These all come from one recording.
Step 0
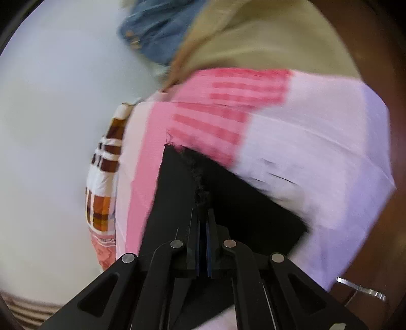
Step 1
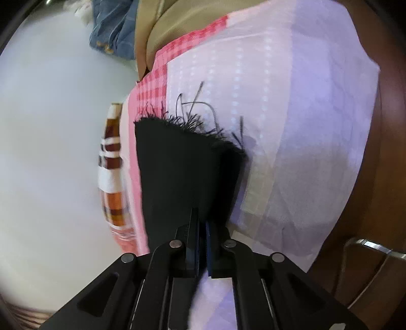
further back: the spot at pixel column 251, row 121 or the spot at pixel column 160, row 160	The spot at pixel column 160, row 160
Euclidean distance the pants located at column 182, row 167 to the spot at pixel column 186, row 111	4.9 centimeters
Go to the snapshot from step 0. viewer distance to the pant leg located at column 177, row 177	22.2 centimeters
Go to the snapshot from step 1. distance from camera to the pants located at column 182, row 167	13.4 centimeters
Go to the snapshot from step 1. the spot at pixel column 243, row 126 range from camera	9.0 centimeters
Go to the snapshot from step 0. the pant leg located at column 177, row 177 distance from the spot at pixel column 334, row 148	19.6 centimeters
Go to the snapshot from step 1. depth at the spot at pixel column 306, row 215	7.0 centimeters
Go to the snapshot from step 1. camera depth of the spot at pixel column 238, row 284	5.1 centimeters
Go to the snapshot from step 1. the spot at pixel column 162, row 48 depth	26.1 centimeters
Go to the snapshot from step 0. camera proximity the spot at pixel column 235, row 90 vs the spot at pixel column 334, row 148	The spot at pixel column 334, row 148
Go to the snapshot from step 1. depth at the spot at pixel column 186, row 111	12.5 centimeters
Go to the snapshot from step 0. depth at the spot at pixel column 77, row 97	44.2 centimeters
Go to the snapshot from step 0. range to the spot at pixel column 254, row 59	22.4 centimeters
